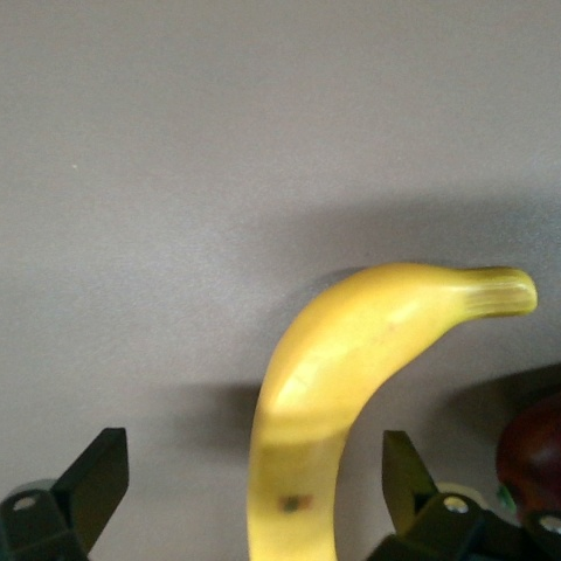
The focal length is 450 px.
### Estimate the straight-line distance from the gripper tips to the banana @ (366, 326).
Roughly 6.3cm

